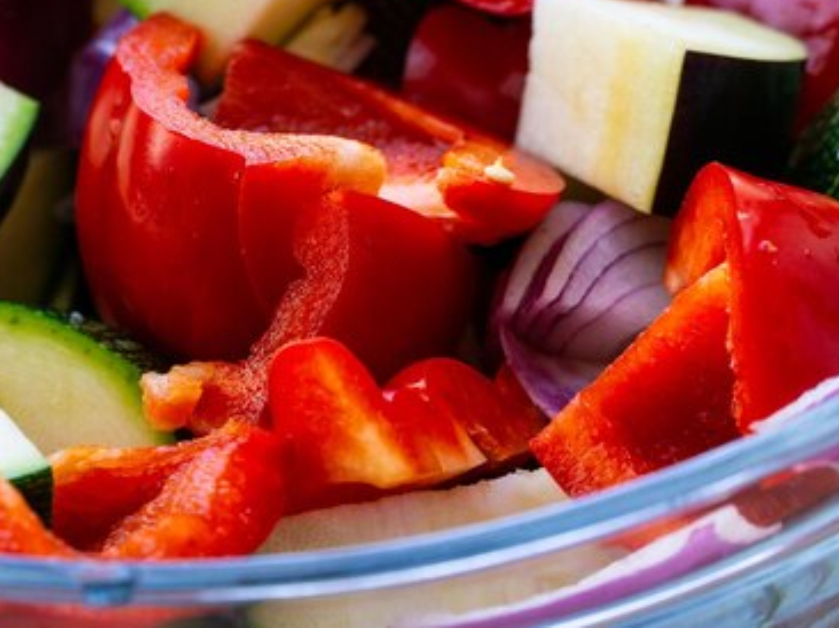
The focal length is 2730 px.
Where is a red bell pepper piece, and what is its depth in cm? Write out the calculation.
Location: (237, 218)
Endpoints: (85, 140), (448, 324)
Span in pixels = sqrt((448 - 85)^2 + (324 - 140)^2) = 407 px
Real span ≈ 4.0 cm
Distance = focal length * real span / span in pixels = 2730 * 4.0 / 407 = 26.8 cm
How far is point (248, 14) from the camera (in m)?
0.287
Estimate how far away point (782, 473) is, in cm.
22.8
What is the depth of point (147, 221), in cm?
26.8
